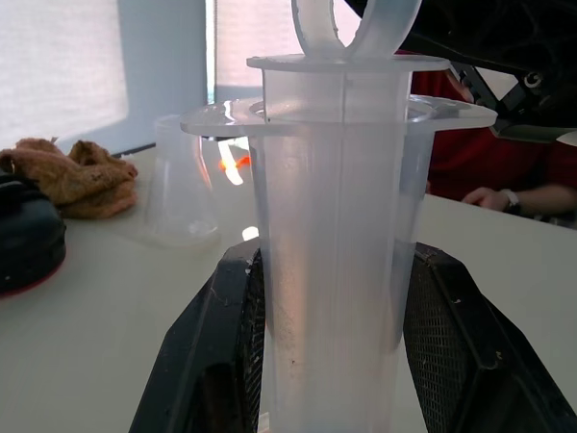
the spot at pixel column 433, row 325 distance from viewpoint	7.2 cm
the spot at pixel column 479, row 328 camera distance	6.1 cm
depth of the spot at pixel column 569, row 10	7.1 cm
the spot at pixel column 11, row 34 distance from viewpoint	64.3 cm
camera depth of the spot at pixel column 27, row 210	35.3 cm
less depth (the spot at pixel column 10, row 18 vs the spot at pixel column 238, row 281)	the spot at pixel column 238, row 281
